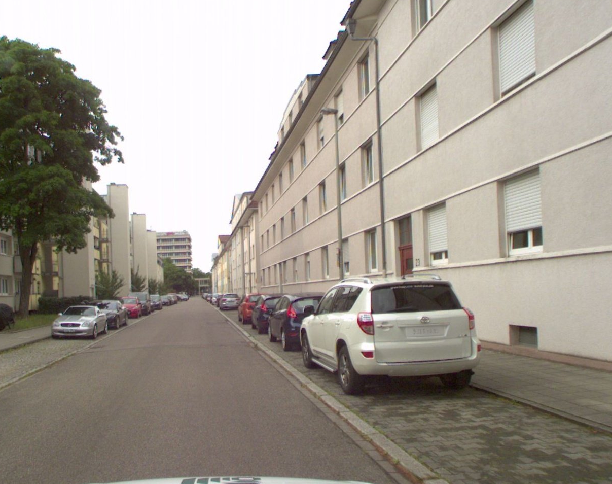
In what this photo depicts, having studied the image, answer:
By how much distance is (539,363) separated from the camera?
29.3 feet

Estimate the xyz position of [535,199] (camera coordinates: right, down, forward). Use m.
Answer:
(3.95, -0.70, 9.90)

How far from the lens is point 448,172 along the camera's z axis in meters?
12.5

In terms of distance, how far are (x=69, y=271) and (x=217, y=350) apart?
30793 mm

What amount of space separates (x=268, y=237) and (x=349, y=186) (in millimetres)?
22267

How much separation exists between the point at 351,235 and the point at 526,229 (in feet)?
32.3

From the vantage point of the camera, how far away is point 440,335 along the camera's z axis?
660 cm

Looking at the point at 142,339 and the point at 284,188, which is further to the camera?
the point at 284,188

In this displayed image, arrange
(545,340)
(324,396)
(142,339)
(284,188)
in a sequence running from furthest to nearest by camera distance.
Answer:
(284,188)
(142,339)
(545,340)
(324,396)

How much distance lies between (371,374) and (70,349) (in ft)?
36.3

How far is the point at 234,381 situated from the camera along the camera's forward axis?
8.23 metres

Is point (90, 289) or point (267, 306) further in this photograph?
point (90, 289)

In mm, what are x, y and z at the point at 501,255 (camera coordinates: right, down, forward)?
(3694, 331, 10634)

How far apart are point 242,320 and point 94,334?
9.20 meters

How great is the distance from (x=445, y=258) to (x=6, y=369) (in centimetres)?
1089

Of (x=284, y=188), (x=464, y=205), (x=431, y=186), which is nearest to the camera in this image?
(x=464, y=205)

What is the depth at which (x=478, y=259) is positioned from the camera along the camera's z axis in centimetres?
1131

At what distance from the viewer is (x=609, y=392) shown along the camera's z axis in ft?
22.2

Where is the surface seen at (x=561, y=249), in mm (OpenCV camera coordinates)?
(4007, 178, 9006)

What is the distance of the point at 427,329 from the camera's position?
21.6 ft

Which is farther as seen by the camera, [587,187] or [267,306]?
[267,306]

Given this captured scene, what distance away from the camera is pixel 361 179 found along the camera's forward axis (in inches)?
735

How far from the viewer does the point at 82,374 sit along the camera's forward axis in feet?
30.4
